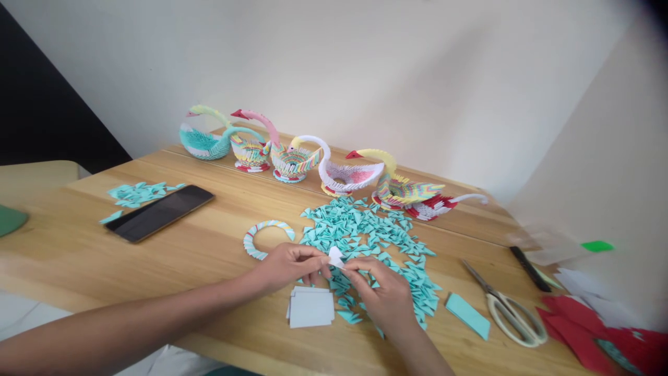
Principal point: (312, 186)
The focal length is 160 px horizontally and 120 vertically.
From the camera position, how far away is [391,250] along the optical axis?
0.373 meters

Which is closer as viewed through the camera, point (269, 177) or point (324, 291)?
point (324, 291)

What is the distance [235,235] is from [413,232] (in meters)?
0.431

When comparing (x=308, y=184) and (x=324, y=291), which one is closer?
(x=324, y=291)

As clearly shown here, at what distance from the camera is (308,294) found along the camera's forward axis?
0.268 meters

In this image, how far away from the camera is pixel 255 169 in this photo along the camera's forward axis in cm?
49.0

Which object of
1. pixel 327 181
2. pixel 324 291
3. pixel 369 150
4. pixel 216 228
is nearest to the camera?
pixel 324 291

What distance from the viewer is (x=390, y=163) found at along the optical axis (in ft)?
1.260

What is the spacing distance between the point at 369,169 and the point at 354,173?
49mm

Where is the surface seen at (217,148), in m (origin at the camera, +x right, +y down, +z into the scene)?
(-0.253, -0.136, 0.438)

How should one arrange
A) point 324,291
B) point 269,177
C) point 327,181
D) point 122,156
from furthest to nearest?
point 122,156
point 269,177
point 327,181
point 324,291

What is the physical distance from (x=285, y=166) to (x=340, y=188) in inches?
6.36

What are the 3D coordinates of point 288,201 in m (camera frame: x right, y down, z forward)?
(-0.060, 0.050, 0.423)

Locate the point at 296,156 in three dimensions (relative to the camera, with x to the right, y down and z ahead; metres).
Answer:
(-0.045, -0.123, 0.496)

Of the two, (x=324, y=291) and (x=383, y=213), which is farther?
(x=383, y=213)

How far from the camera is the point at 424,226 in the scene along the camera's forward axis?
0.454 metres

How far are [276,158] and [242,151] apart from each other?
0.310 feet

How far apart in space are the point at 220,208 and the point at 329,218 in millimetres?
249

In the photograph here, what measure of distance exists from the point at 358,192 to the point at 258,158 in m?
0.331

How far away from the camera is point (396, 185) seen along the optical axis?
0.492m

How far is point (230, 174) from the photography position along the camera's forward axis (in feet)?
1.514

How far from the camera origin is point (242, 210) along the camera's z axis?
37.3 cm

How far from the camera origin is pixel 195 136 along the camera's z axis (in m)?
0.471
